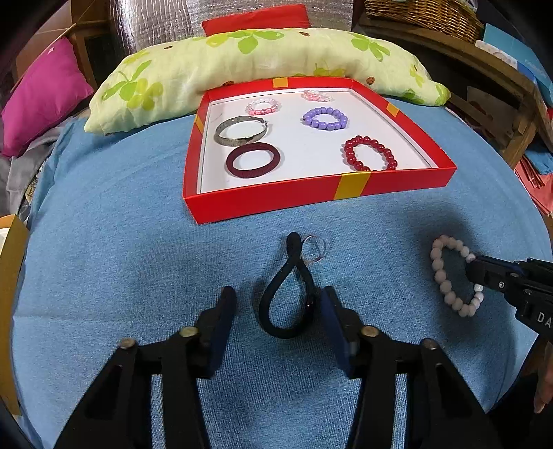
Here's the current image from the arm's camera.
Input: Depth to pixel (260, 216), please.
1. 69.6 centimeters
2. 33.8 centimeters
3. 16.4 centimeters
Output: 3.
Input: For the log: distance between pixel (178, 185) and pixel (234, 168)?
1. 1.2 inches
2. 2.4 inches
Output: 2.
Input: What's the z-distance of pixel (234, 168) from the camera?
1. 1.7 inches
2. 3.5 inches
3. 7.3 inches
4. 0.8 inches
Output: 3.
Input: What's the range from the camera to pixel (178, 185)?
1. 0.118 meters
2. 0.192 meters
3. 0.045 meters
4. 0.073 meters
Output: 2.
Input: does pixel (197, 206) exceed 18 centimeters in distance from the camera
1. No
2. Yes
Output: 1.
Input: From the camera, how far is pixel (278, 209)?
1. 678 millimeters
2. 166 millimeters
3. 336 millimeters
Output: 2.
